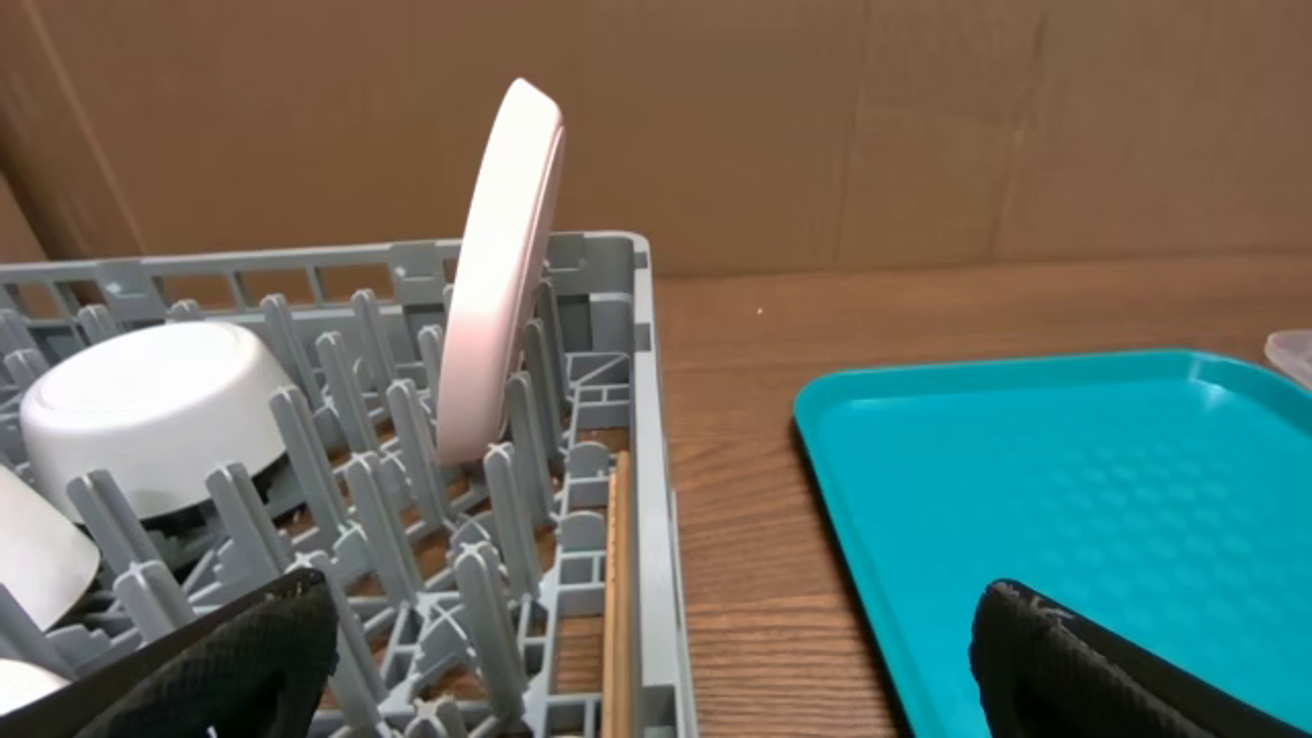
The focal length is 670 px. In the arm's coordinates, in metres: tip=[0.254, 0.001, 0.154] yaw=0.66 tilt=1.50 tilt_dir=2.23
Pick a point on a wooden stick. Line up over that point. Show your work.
Wooden stick: pixel (618, 566)
Where the gripper would land: below the image
Error right in the image ≈ -0.021 m
Error up in the image ≈ 0.136 m
Image right, in the arm's axes = (cos(yaw), sin(yaw)) = (cos(0.66), sin(0.66)) = (0.790, 0.613)
Image up, in the arm's axes = (-sin(yaw), cos(yaw)) = (-0.613, 0.790)
Move = error right × image right + error up × image up = -0.021 × (0.790, 0.613) + 0.136 × (-0.613, 0.790) = (-0.100, 0.095) m
Target = tip + move = (0.254, 0.001) + (-0.100, 0.095) = (0.154, 0.096) m
Length of the move = √((-0.100)² + 0.095²) = 0.138 m
Lined up before moving (within 0.02 m)? 0.138 ≥ 0.02, so no
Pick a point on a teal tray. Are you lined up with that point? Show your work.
Teal tray: pixel (1095, 478)
Where the gripper would land: below the image
Error right in the image ≈ 0.228 m
Error up in the image ≈ 0.210 m
Image right, in the arm's axes = (cos(yaw), sin(yaw)) = (cos(0.66), sin(0.66)) = (0.790, 0.613)
Image up, in the arm's axes = (-sin(yaw), cos(yaw)) = (-0.613, 0.790)
Move = error right × image right + error up × image up = 0.228 × (0.790, 0.613) + 0.210 × (-0.613, 0.790) = (0.051, 0.306) m
Target = tip + move = (0.254, 0.001) + (0.051, 0.306) = (0.305, 0.307) m
Length of the move = √(0.051² + 0.306²) = 0.310 m
Lined up (within 0.02 m)? 0.310 ≥ 0.02, so no
